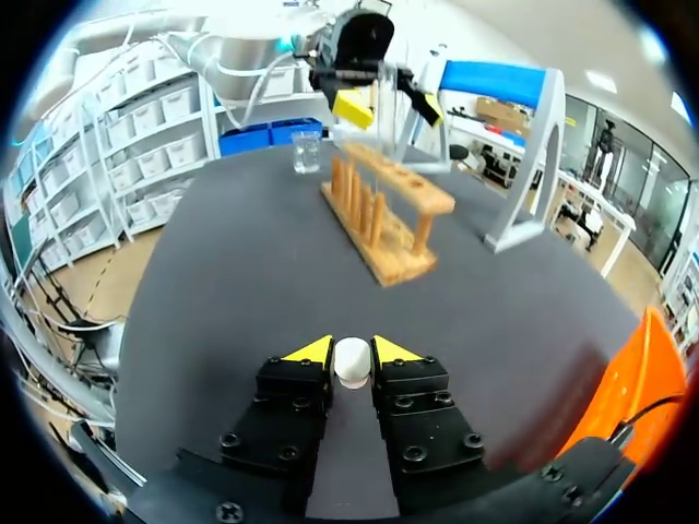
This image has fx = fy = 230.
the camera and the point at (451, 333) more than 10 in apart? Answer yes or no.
No.
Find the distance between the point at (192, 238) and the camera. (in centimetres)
28.5 cm.
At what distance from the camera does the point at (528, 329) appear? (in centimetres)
17.8 cm.
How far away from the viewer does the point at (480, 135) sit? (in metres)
1.649 m.
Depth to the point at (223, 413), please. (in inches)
4.8 in.
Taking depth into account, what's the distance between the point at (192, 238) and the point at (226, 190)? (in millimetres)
171 mm.
